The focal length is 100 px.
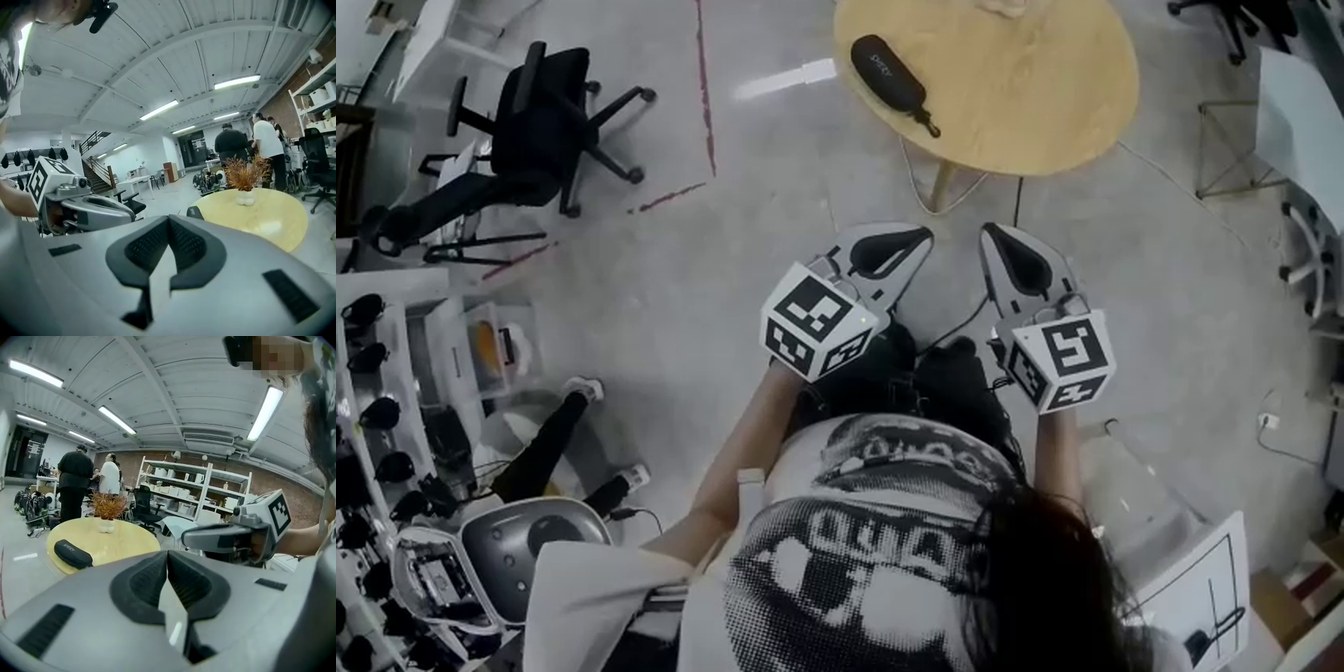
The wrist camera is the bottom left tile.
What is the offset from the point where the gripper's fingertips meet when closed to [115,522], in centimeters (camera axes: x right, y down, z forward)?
(-40.5, 8.9, 58.7)

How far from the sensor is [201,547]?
0.139m

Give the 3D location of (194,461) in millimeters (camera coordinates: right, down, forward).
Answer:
(831, -1317, 2875)

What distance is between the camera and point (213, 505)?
7.218 ft

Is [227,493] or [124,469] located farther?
[124,469]

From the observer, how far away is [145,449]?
11.411ft

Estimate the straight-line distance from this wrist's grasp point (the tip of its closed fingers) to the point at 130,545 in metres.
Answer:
0.441

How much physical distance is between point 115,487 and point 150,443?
279.0cm

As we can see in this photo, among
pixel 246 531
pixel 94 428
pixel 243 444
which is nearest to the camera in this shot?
pixel 246 531

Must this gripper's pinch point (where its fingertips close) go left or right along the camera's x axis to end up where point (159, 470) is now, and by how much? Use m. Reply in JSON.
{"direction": "left", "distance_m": 0.230}

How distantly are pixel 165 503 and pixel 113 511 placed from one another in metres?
2.038

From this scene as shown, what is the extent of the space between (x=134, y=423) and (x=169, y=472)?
6.280 feet

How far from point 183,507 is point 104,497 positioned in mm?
2011

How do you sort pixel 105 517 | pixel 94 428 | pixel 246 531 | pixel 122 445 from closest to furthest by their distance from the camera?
pixel 246 531, pixel 105 517, pixel 94 428, pixel 122 445

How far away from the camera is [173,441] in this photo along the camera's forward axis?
3111 mm

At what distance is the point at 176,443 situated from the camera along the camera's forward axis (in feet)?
10.142

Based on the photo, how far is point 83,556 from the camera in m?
0.245

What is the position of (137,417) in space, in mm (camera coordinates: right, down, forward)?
(-829, -2376, 2112)

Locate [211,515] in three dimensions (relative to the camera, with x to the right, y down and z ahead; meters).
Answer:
(0.944, 0.251, 2.034)

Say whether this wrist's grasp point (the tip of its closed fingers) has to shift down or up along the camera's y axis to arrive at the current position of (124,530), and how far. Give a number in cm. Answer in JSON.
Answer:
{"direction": "down", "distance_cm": 12.6}

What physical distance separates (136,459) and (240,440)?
11.625ft

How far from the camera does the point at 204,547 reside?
13.7 cm

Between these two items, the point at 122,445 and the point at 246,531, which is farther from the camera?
the point at 122,445

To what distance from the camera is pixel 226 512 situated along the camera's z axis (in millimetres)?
2275

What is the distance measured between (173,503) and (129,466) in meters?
2.655

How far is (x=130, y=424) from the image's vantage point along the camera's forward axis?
8.020 ft

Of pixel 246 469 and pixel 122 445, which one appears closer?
pixel 246 469
